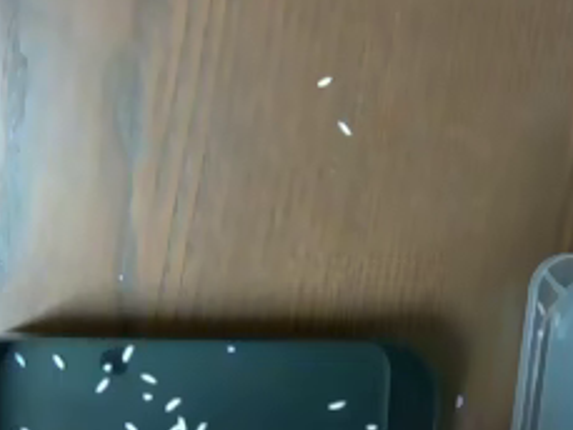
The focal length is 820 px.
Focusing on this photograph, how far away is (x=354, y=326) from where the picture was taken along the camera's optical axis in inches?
14.35

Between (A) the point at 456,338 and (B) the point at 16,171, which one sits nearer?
(B) the point at 16,171

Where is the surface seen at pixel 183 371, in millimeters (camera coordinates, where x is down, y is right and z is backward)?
(65, -40, -352)

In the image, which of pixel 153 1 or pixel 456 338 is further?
pixel 456 338

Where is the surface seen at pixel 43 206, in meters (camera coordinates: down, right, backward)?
(-0.003, -0.092, -0.344)

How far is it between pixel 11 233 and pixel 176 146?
0.233 feet

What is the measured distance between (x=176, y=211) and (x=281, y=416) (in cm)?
9.9

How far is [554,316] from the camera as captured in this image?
0.366m

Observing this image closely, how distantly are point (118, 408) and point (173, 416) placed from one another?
0.072ft

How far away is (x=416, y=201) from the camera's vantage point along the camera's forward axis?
36.4cm

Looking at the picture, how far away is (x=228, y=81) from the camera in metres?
0.349

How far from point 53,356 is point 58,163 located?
3.00 inches

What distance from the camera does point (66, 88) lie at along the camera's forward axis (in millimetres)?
341

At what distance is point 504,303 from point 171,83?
0.178 metres

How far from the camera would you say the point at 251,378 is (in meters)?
0.357

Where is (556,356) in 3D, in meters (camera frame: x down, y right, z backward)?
(0.066, 0.124, -0.360)

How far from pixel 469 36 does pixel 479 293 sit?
0.119m

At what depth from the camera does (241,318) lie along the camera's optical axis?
0.358 meters

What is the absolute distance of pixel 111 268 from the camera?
349 mm

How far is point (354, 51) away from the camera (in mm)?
354
